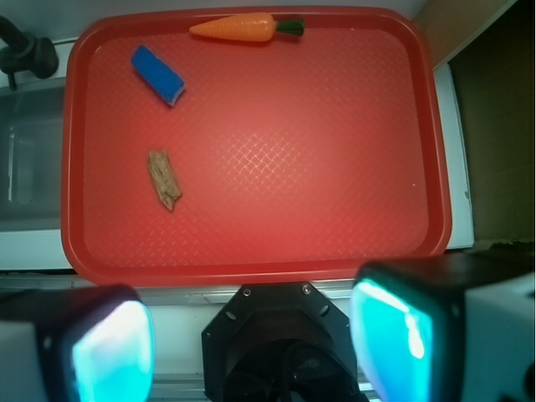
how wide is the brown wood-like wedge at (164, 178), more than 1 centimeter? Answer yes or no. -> Yes.
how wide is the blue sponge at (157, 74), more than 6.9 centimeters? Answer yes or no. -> No.
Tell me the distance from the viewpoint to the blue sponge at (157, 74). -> 29.4 centimeters.
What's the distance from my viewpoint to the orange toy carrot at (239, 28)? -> 29.5 centimeters.
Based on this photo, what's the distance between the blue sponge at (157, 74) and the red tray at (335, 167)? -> 21.8 centimeters.
